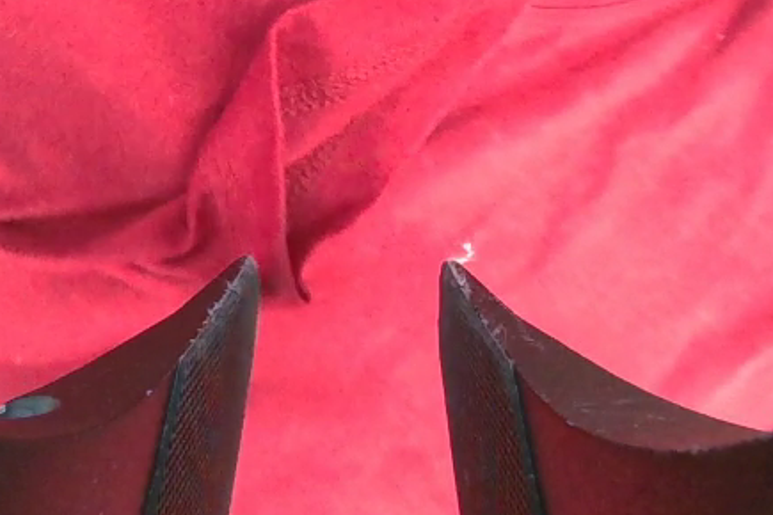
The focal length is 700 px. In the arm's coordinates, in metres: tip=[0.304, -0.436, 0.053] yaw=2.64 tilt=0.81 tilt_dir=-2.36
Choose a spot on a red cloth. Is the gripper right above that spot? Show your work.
Red cloth: at (123, 25)
Where the gripper would land: (316, 263)
Offset right in the image ≈ -0.045 m
Offset up in the image ≈ 0.057 m
Image right, in the arm's axes = (cos(yaw), sin(yaw)) = (cos(2.64), sin(2.64)) = (-0.877, 0.481)
Image up, in the arm's axes = (-sin(yaw), cos(yaw)) = (-0.481, -0.877)
Move = offset right × image right + offset up × image up = -0.045 × (-0.877, 0.481) + 0.057 × (-0.481, -0.877) = (0.012, -0.072) m
New position = tip + move = (0.304, -0.436) + (0.012, -0.072) = (0.316, -0.508) m
Length of the move = √(0.012² + (-0.072)²) = 0.073 m
Lined up (within 0.02 m)? 0.073 ≥ 0.02, so no
